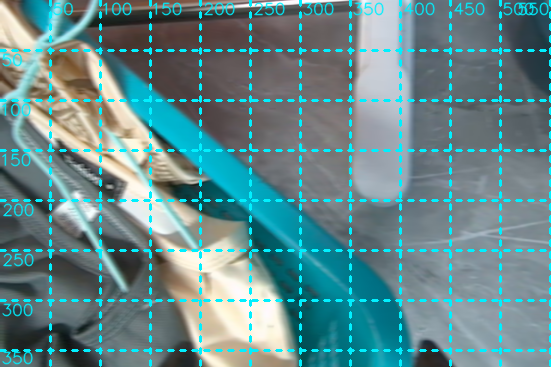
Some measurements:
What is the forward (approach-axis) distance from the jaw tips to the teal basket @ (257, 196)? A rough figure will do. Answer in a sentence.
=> I'd say 70 mm.
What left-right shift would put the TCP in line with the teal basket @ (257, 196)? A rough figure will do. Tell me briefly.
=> Approximately 22 mm to the left.
